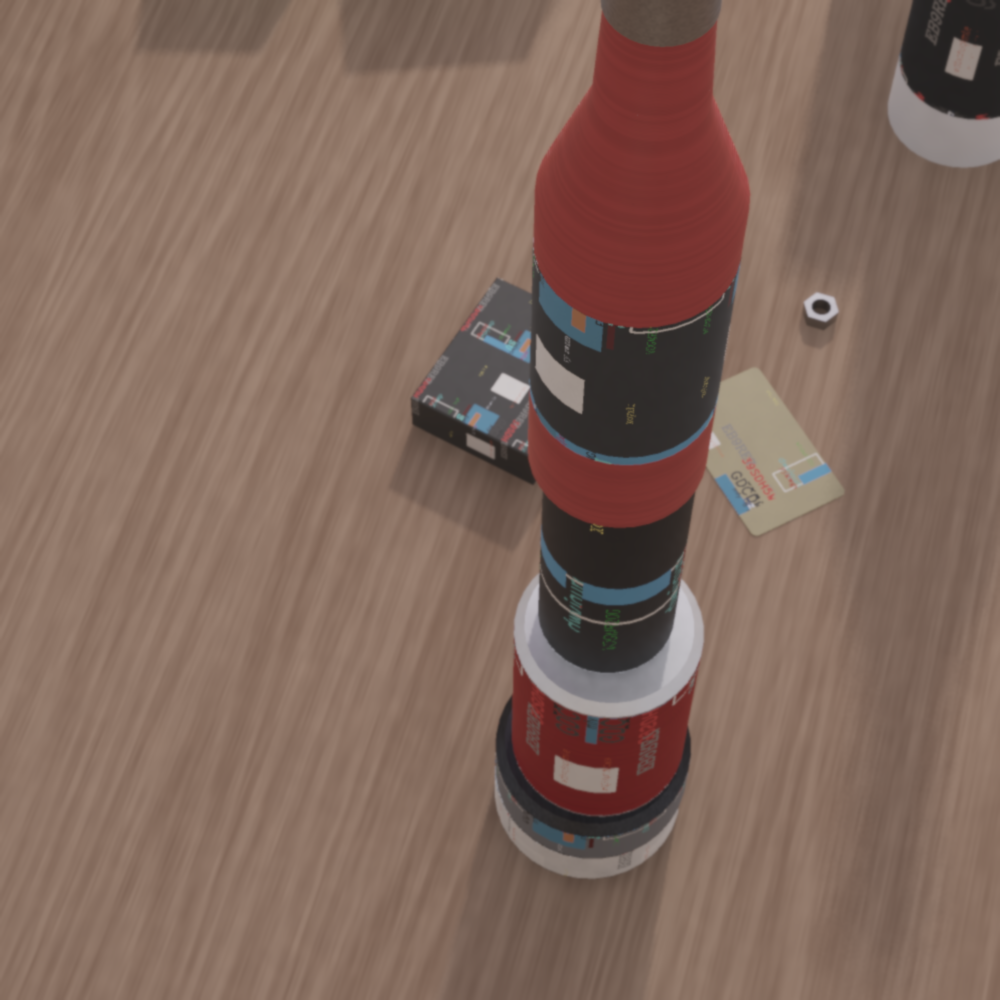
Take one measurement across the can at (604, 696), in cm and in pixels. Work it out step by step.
Real size: about 7.1 cm
Endpoints: (513, 693), (692, 699)
Apparent size = sqrt((692 - 513)^2 + (699 - 693)^2) = 179 px
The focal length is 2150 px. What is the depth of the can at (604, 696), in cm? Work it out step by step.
Distance from the camera = focal length * real size / apparent size = 2150 * 7.1 / 179 = 85.3 cm
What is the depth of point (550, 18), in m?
1.229
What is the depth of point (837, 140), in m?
1.186
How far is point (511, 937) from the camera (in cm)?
95.9
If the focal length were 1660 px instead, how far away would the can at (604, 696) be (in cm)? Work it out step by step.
Distance from the camera = focal length * real size / apparent size = 1660 * 7.1 / 179 = 65.8 cm
